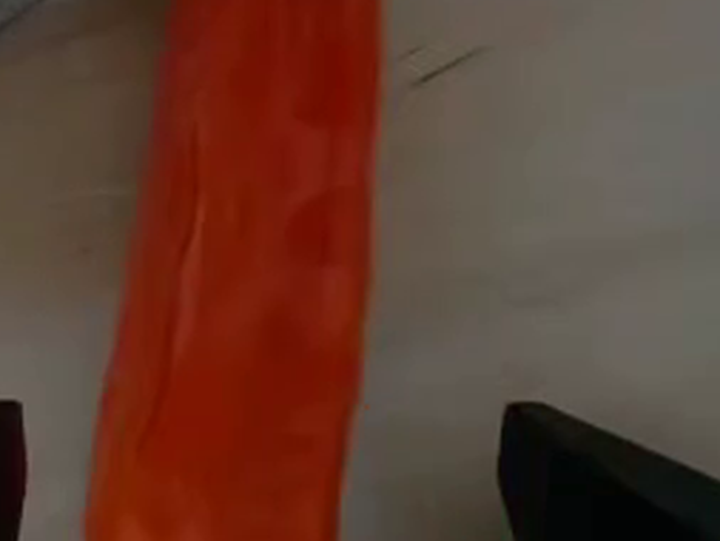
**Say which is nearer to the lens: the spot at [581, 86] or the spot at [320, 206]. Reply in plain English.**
The spot at [320, 206], I think.

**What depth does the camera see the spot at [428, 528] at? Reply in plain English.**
17.1 cm or so.

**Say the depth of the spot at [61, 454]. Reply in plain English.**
15.6 cm, roughly.

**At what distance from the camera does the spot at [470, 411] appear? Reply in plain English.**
Looks like 16.5 cm.

